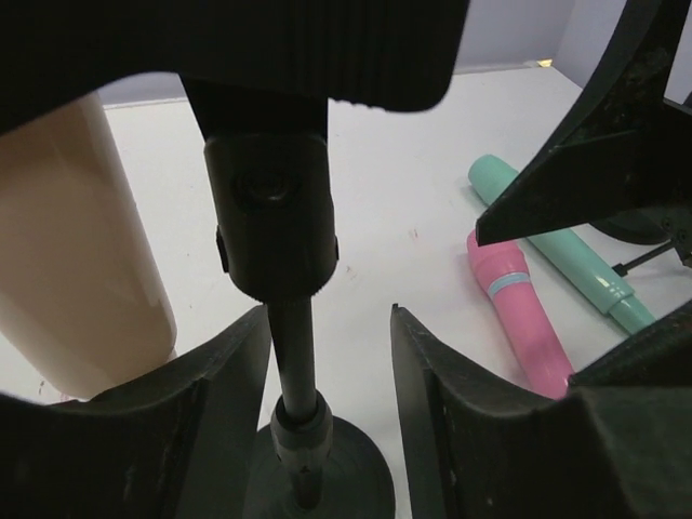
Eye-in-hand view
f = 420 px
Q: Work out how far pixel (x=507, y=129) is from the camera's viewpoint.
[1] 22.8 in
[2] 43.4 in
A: [1] 22.8 in
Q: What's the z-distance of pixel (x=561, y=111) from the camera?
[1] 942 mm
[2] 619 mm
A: [2] 619 mm
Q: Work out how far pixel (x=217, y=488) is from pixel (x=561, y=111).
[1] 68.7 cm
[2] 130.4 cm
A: [1] 68.7 cm
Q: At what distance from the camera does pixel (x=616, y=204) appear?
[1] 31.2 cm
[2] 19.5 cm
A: [2] 19.5 cm
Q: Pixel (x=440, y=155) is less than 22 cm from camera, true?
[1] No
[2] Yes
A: [1] No
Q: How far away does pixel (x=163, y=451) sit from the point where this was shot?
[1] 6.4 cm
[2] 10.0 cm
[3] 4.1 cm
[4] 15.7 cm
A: [1] 6.4 cm
